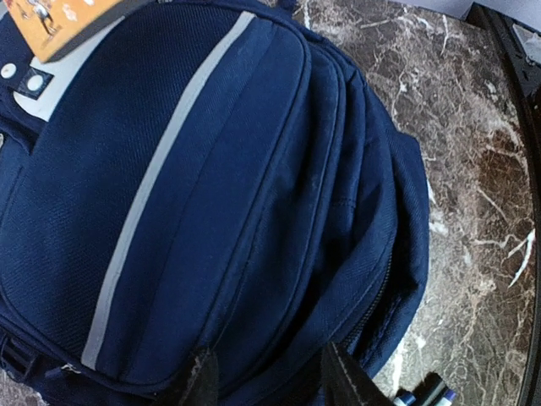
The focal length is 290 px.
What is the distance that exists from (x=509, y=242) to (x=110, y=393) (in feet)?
0.931

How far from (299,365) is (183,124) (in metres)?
0.122

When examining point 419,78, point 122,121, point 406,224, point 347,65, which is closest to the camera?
point 406,224

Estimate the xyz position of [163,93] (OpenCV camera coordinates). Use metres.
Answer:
(-0.055, -0.061, 0.147)

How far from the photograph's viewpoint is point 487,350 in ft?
0.457

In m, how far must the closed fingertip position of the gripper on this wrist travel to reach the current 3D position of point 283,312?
0.026

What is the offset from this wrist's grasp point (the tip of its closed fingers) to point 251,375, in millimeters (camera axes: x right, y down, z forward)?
(-8, 21, 20)

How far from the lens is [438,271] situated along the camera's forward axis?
16.4 centimetres

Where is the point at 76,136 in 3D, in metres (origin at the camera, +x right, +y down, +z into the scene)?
(-0.113, -0.041, 0.148)

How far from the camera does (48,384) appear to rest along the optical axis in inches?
4.98

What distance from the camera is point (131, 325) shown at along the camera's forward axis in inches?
4.51

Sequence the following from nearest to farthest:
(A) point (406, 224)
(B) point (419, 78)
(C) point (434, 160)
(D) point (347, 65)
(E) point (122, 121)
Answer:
(A) point (406, 224)
(E) point (122, 121)
(D) point (347, 65)
(C) point (434, 160)
(B) point (419, 78)

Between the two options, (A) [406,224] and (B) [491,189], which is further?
(B) [491,189]

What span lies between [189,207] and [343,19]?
0.263m

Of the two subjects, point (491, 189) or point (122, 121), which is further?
point (491, 189)

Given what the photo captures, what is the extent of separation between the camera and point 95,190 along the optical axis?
136 mm

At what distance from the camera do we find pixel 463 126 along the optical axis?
199 millimetres

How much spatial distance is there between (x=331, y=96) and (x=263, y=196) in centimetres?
6.6

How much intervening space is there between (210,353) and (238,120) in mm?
100

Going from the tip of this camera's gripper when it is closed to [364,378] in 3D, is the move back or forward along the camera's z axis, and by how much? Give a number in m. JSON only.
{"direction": "back", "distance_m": 0.027}

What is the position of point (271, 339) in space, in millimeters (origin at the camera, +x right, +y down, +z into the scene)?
(4, 57, 114)

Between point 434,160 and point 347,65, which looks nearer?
point 347,65

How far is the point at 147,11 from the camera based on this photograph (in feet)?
0.588

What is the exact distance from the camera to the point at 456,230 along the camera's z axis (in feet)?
0.562

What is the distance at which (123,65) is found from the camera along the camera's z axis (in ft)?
0.523

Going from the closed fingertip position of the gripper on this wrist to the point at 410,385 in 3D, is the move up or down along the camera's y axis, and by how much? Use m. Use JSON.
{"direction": "down", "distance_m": 0.059}

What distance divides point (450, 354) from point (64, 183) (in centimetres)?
26.0
